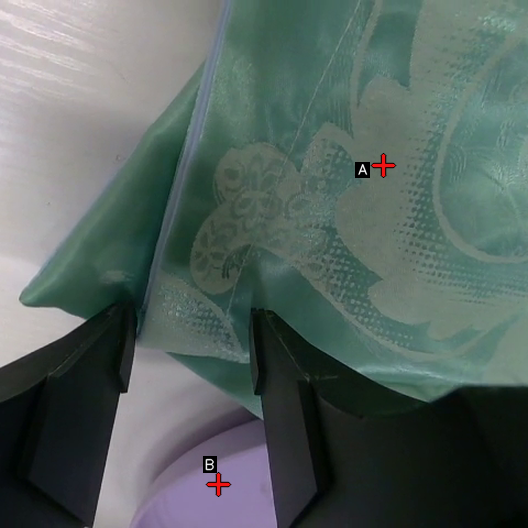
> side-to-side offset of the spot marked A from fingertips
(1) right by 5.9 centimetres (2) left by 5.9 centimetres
(1)
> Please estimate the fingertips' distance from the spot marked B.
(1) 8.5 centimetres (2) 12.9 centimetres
(2)
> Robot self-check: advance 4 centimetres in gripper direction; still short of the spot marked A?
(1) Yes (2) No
(2)
